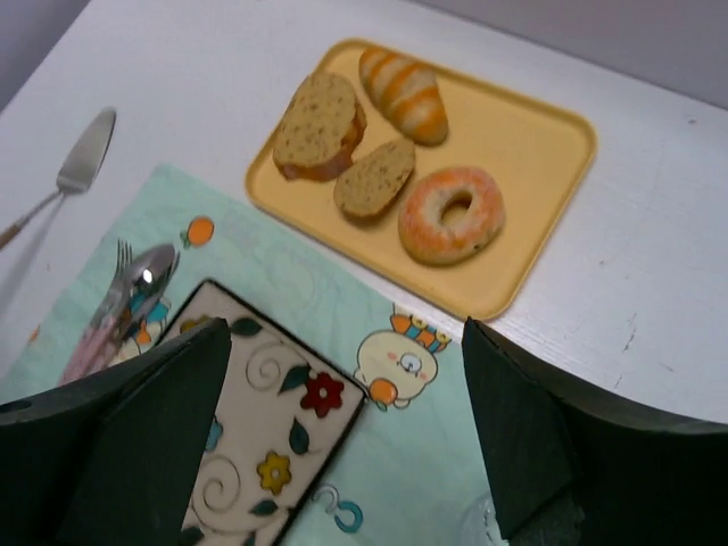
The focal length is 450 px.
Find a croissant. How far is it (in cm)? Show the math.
Location: (400, 85)
Edge pixels: (385, 115), (430, 70)
Span in the image = √((430 - 385)² + (115 - 70)²) = 64 px
Real span ≈ 6.1 cm
Depth = focal length × real span / span in the image = 450 × 6.1 / 64 = 42.9 cm
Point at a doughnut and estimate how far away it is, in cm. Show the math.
Location: (436, 243)
Edge pixels: (400, 240), (498, 191)
Span in the image = √((498 - 400)² + (240 - 191)²) = 110 px
Real span ≈ 9.5 cm
Depth = focal length × real span / span in the image = 450 × 9.5 / 110 = 38.9 cm
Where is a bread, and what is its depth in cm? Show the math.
Location: (322, 125)
Edge pixels: (301, 178), (343, 77)
Span in the image = √((343 - 301)² + (178 - 77)²) = 109 px
Real span ≈ 11.6 cm
Depth = focal length × real span / span in the image = 450 × 11.6 / 109 = 47.9 cm
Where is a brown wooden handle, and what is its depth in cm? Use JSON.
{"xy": [16, 228], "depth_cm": 55.9}
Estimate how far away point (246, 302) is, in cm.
43.5
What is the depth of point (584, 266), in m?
0.385
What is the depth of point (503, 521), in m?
0.112
